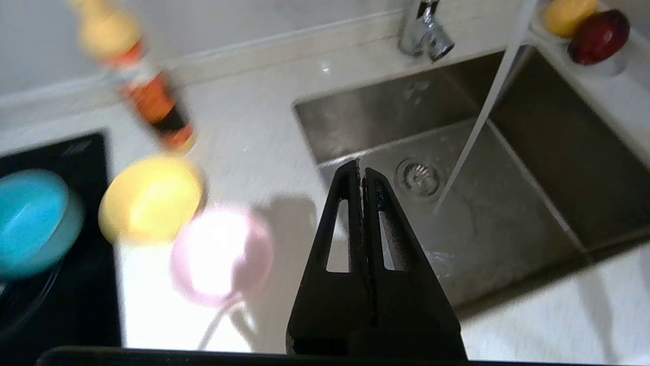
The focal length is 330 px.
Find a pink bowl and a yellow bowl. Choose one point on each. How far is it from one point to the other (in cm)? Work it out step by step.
Pink bowl: at (222, 252), depth: about 43.6 cm
Yellow bowl: at (152, 201), depth: about 46.5 cm
Difference in the image plane: about 12.6 cm
Depth difference = 46.5 - 43.6 = 2.9 cm
Straight-line distance = sqrt(difference in the image plane^2 + depth difference^2) = sqrt(12.6^2 + 2.9^2) = 12.9 cm
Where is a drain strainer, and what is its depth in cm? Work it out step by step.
Position in the image: (418, 179)
Edge pixels: (396, 171), (439, 188)
Apparent size = sqrt((439 - 396)^2 + (188 - 171)^2) = 46 px
Actual size: about 10.1 cm
Distance from the camera = focal length * actual size / apparent size = 330 * 10.1 / 46 = 72.5 cm
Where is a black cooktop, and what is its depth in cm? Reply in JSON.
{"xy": [71, 316], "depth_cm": 39.4}
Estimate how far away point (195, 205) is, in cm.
45.9
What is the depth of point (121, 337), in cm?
38.4
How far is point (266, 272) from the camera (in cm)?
42.1
